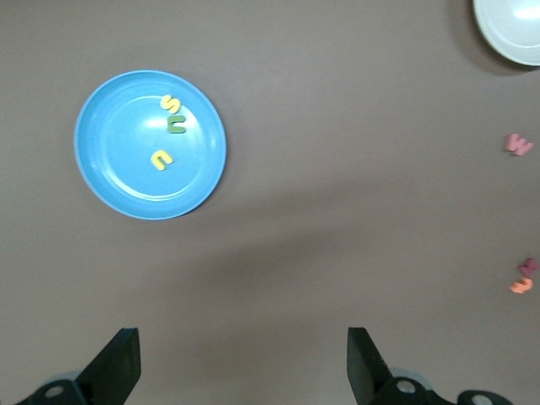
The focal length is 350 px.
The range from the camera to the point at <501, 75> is 50 cm.
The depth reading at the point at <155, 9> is 46 cm.
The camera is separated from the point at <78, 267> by 51 cm.
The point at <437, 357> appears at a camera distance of 58 cm.
